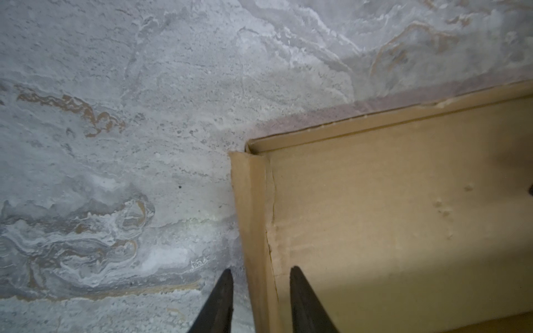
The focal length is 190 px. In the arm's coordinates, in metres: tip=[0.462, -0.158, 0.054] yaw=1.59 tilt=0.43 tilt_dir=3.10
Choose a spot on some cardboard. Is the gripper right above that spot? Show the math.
Cardboard: at (389, 200)
Going straight down, the gripper lands at: (257, 245)
Error right in the picture ~ 0.095 m
Error up in the picture ~ 0.030 m
Picture right, in the arm's axes = (cos(yaw), sin(yaw)) = (cos(1.59), sin(1.59)) = (-0.019, 1.000)
Picture up, in the arm's axes = (-sin(yaw), cos(yaw)) = (-1.000, -0.019)
Move = error right * picture right + error up * picture up = 0.095 * (-0.019, 1.000) + 0.030 * (-1.000, -0.019) = (-0.032, 0.094) m
Goal = tip + move = (0.462, -0.158) + (-0.032, 0.094) = (0.430, -0.064) m
Distance to move = sqrt((-0.032)**2 + 0.094**2) = 0.099 m
Lined up (within 0.02 m)? 0.099 >= 0.02, so no
